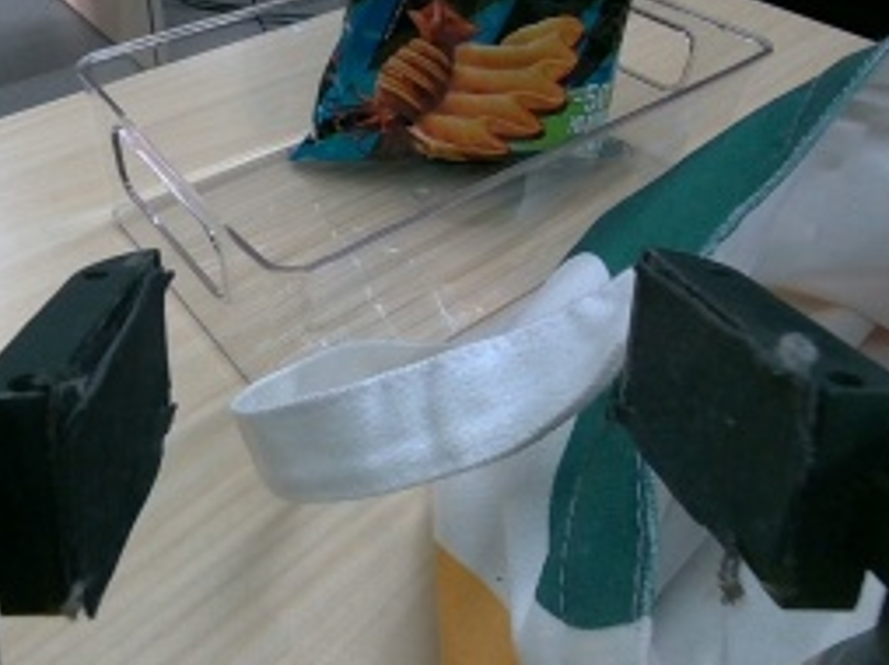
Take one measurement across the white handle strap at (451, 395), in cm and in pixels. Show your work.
True size ≈ 2.6 cm
Edges: (433, 346), (478, 467)
Size in pixels = √((478 − 433)² + (467 − 346)²) = 129 px
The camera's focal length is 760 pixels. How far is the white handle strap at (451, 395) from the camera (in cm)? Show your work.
Distance from the camera = focal length × true size ÷ size in pixels = 760 × 2.6 ÷ 129 = 15.3 cm
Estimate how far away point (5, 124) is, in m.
0.40
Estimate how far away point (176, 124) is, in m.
0.38
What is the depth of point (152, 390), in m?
0.09
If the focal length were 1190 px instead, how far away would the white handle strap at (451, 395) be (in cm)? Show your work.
Distance from the camera = focal length × true size ÷ size in pixels = 1190 × 2.6 ÷ 129 = 24.0 cm
